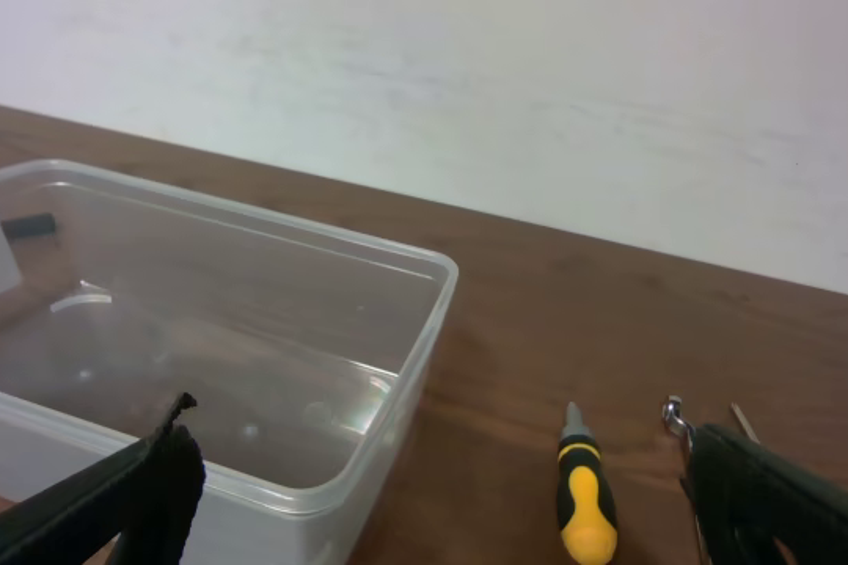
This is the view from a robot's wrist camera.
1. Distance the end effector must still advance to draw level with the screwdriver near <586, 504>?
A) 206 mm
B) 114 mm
B
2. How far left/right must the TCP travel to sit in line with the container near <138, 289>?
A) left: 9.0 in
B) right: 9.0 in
A
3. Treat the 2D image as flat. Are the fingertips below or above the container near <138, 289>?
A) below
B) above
A
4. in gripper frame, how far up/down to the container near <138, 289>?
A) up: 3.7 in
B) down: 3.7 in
B
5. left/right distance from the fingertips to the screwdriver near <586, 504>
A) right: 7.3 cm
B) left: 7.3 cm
A
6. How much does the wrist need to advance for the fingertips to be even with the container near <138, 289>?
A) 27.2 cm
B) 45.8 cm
A
